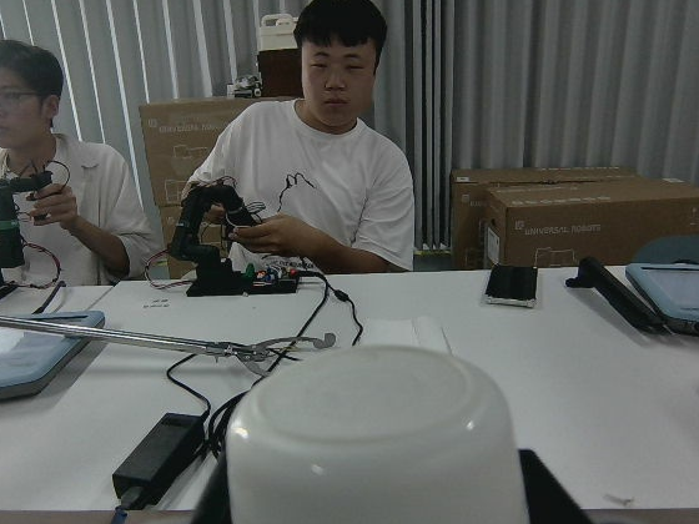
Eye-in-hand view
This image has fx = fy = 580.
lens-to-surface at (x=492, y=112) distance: 3.16 meters.
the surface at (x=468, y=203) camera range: 2.96 meters.
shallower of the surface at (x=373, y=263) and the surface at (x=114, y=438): The surface at (x=114, y=438).
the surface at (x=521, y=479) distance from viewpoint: 0.12 meters.
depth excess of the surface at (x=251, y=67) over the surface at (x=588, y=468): 2.50 meters.
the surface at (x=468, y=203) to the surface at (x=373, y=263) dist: 1.74 meters.
